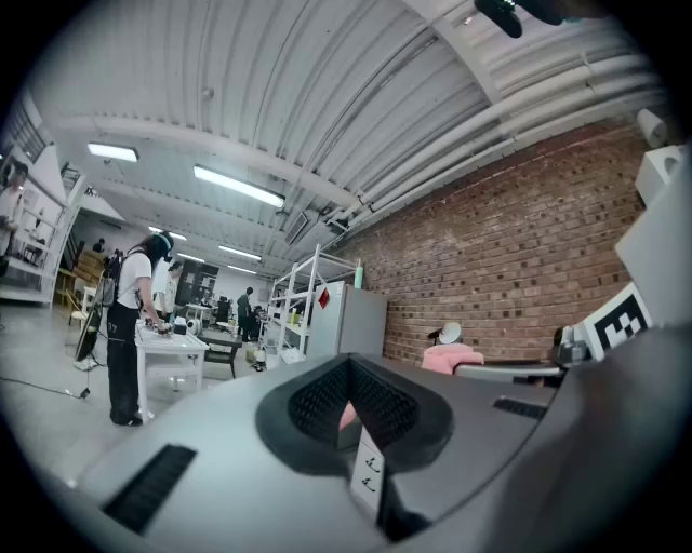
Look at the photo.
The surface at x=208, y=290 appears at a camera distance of 3.71 metres.
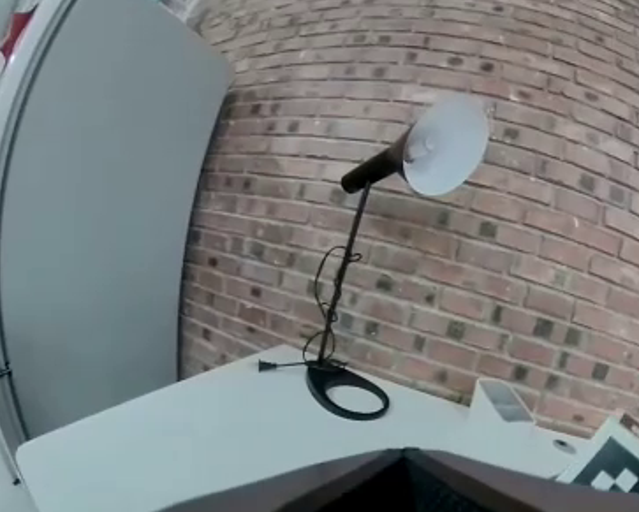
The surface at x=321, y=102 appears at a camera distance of 0.71 metres.
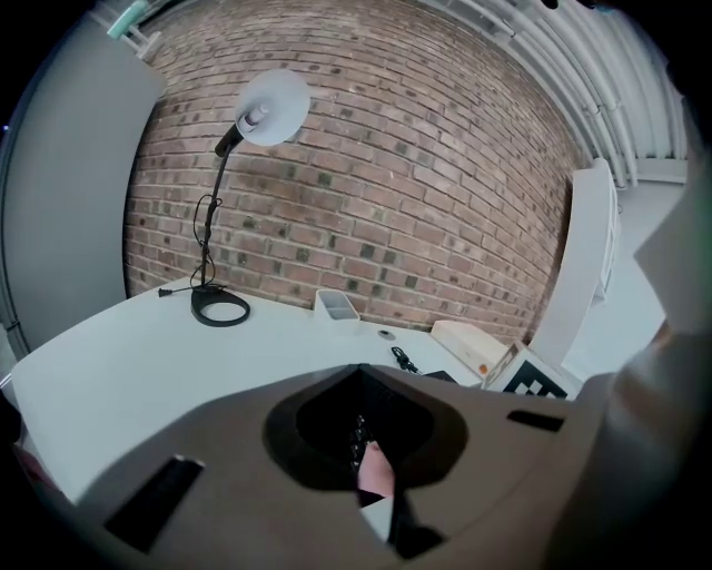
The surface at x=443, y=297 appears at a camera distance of 0.59 metres.
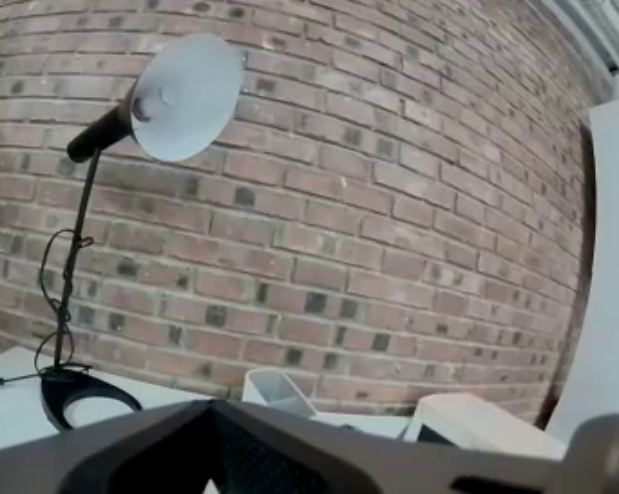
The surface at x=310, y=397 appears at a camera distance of 0.55 metres.
